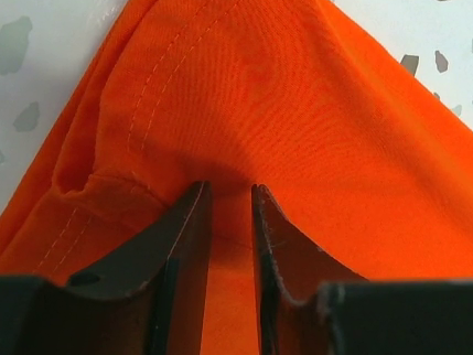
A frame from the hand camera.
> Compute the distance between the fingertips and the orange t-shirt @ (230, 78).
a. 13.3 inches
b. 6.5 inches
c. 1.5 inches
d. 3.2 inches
c
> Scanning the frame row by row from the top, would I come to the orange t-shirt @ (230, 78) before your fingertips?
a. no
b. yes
b
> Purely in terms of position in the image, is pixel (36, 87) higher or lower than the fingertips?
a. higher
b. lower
a
